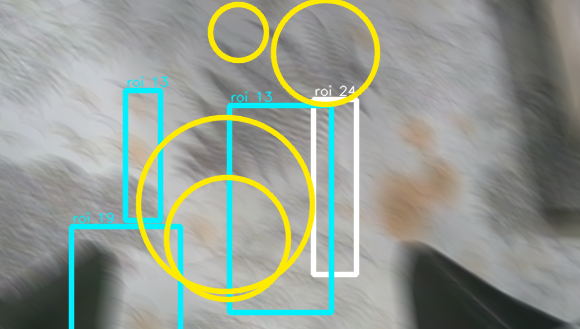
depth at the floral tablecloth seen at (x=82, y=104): 34.3 centimetres
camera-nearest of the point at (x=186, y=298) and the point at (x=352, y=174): the point at (x=186, y=298)
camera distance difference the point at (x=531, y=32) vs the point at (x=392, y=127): 9.3 centimetres
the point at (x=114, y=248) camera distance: 34.4 centimetres
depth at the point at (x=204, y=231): 37.2 centimetres
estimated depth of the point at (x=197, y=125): 37.7 centimetres
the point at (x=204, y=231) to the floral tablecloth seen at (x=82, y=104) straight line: 9.9 centimetres
